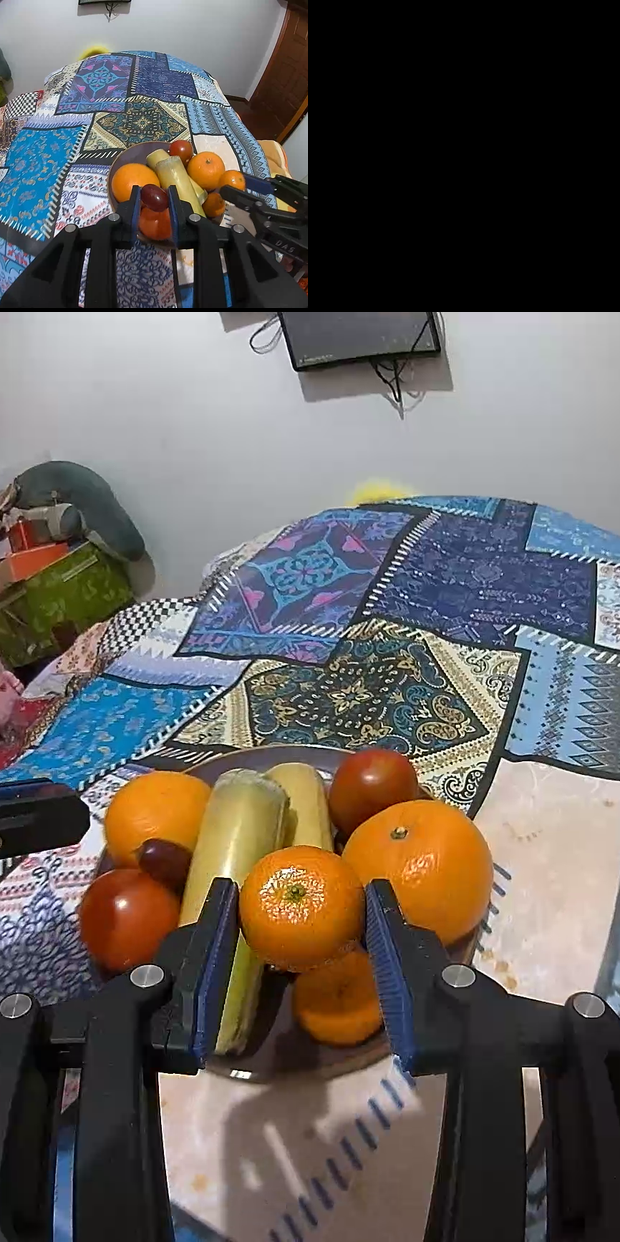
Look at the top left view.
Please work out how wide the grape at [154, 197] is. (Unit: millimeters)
18 millimeters.
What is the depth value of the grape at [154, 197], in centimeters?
10.8 centimeters.
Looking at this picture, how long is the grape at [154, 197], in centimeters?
2.6 centimeters.
